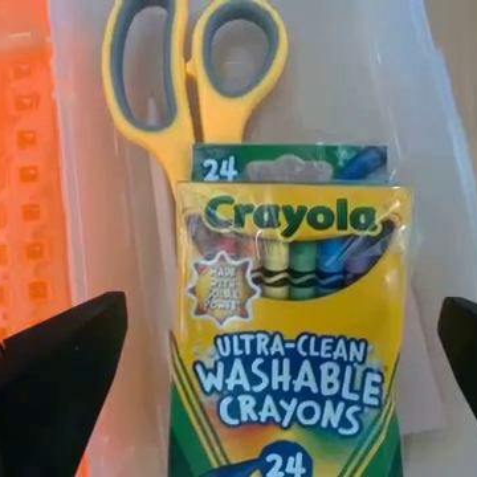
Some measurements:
Tell me if the yellow-handled scissors seen at 195,73 is further right than the fingers. (yes/no)
no
In 3D, how far are the fingertips from the green-and-yellow crayon box seen at 289,325?
17 mm
How far ahead of the fingertips, along the approach axis, is the yellow-handled scissors seen at 195,73?
87 mm
